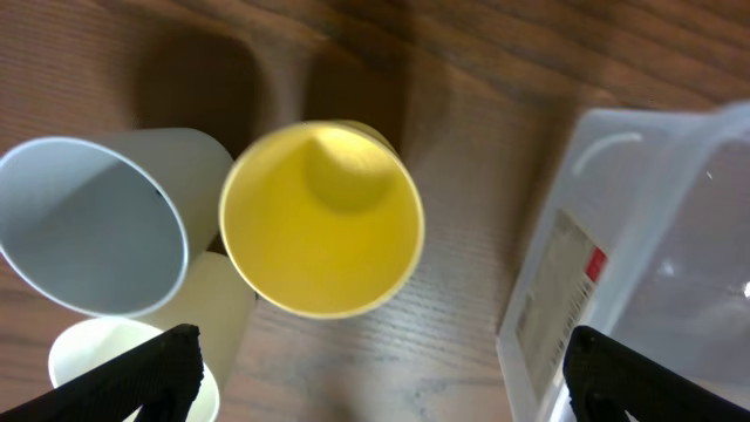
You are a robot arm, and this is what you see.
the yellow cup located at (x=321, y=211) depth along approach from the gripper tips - 123 mm.
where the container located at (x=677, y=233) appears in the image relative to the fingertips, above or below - Above.
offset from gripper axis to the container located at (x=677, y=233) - Right by 176 mm / down by 37 mm.
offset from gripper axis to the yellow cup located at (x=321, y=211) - Left by 31 mm / down by 23 mm.
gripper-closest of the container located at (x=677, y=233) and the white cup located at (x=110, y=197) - The white cup.
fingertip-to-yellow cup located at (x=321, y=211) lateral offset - Left by 31 mm.
